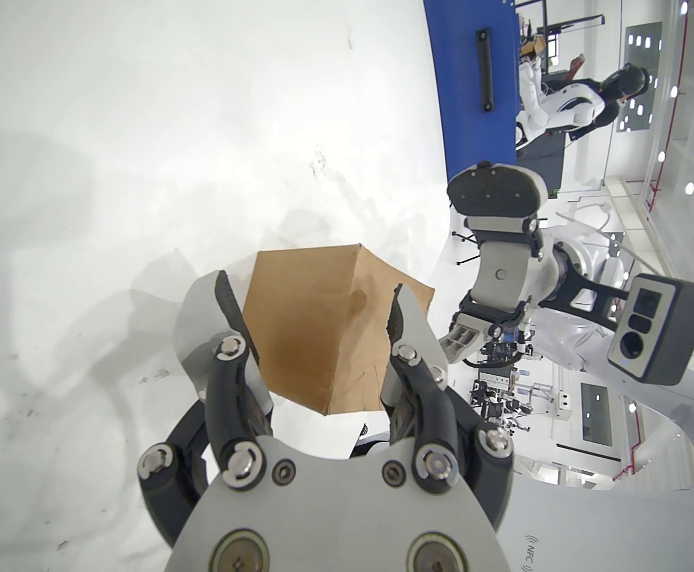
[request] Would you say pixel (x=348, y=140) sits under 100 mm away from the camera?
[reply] no
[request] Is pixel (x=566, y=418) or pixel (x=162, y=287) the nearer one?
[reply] pixel (x=162, y=287)
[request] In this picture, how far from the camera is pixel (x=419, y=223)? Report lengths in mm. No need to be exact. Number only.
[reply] 429
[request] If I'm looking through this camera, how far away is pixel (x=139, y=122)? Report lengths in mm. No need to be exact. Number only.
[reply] 111
